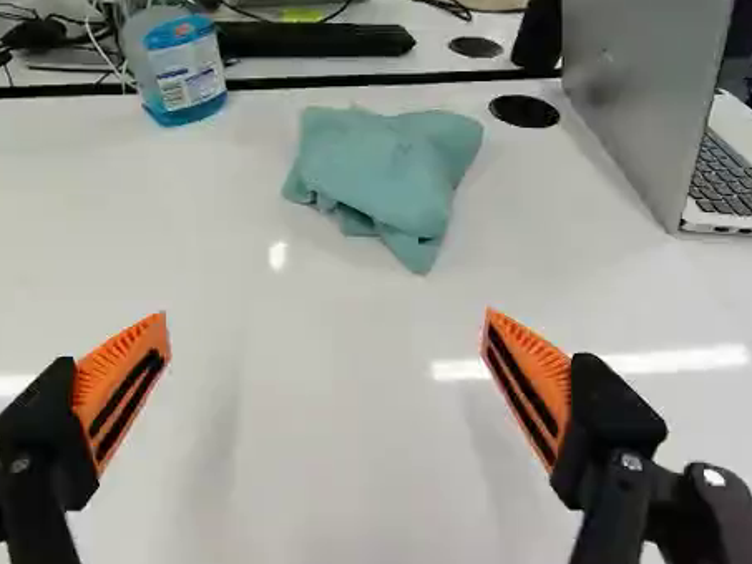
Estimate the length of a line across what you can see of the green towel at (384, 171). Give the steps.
True size ~ 16.9 cm
Opposite edges: (299, 138), (452, 198)
Size in pixels = sqrt((452 - 299)**2 + (198 - 138)**2) = 164 px
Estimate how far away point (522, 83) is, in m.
0.59
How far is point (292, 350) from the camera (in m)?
0.28
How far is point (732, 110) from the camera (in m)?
0.53
